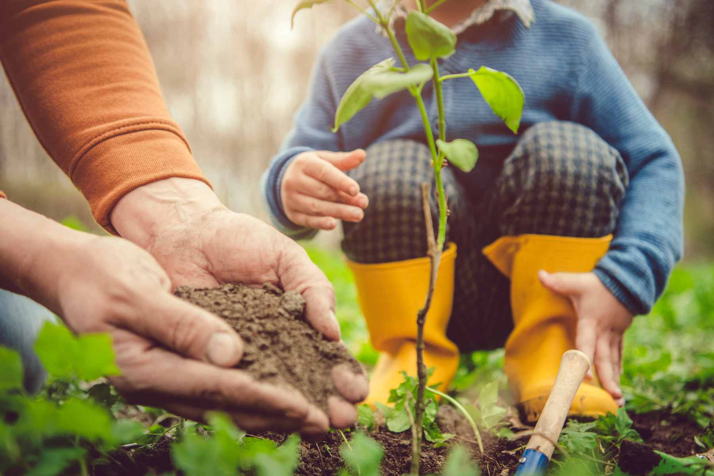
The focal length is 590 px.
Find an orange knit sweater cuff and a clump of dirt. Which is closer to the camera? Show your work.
Orange knit sweater cuff: pixel (131, 167), depth ≈ 42.8 cm
Clump of dirt: pixel (276, 338), depth ≈ 35.1 cm
Compare the depths: 35.1 < 42.8
Closer: clump of dirt
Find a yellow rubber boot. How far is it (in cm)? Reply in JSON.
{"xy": [545, 317], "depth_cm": 52.0}
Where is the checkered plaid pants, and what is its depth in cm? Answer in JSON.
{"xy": [513, 206], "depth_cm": 53.9}
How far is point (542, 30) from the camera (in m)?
0.590
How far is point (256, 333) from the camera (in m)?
0.347
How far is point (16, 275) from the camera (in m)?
0.340
